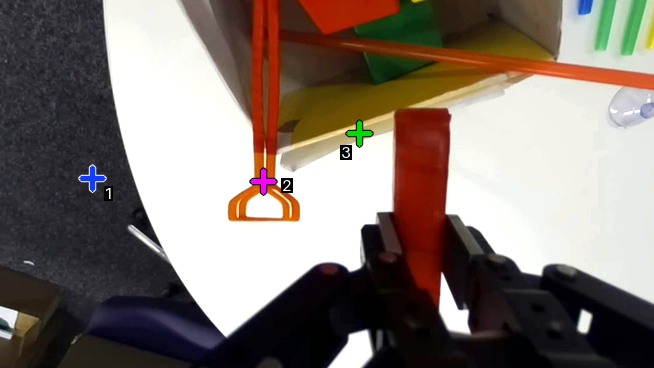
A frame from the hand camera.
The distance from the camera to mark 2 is 250 mm.
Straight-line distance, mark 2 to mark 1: 1226 mm.
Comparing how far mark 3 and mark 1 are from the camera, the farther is mark 1.
